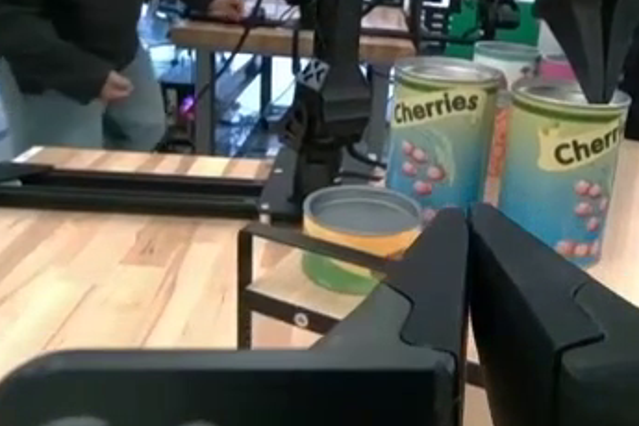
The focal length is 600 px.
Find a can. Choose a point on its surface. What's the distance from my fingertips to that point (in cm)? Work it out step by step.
Where the fingertips would meet: pixel (463, 231), depth: about 11.0 cm
Can: pixel (563, 130), depth: about 32.1 cm
Forward = object depth - fingertip depth = 32.1 - 11.0 = 21.1 cm
Right of the fingertips: about 7.3 cm
Down from the fingertips: about -1.7 cm
Straight-line distance = sqrt(forward^2 + right^2 + down^2) = sqrt(21.1^2 + 7.3^2 + (-1.7)^2) = 22.4 cm
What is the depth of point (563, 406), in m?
0.059
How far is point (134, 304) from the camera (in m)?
0.508
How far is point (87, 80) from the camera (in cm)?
115.9
